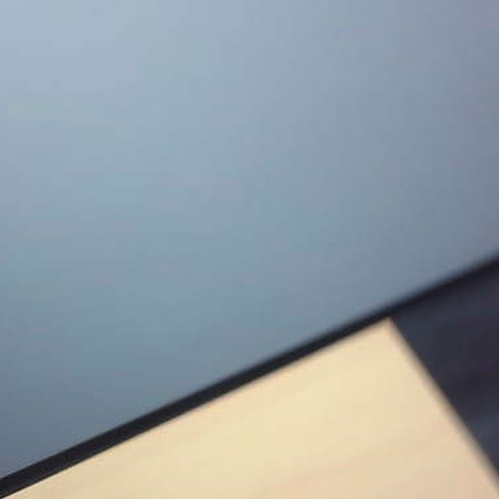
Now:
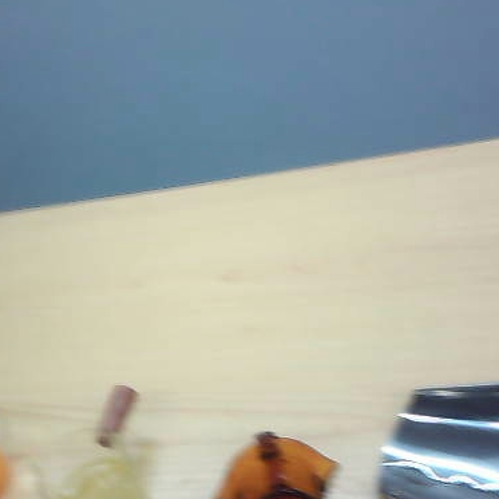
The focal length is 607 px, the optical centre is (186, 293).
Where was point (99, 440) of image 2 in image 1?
out of view
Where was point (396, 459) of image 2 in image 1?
out of view
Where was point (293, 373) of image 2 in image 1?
out of view
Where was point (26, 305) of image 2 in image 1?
out of view
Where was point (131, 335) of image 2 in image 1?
out of view
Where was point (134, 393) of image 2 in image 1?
out of view
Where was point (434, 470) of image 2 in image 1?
out of view
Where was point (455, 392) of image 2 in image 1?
out of view
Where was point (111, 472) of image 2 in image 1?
out of view
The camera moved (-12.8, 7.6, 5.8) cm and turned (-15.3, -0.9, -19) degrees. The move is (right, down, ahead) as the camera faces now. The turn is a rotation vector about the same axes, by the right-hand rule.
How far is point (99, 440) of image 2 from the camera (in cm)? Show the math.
In image 1: out of view, so can't triangulate
Depth by eye ≈ 42.3 cm
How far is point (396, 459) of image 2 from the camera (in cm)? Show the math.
In image 1: out of view, so can't triangulate
Depth by eye ≈ 39.1 cm
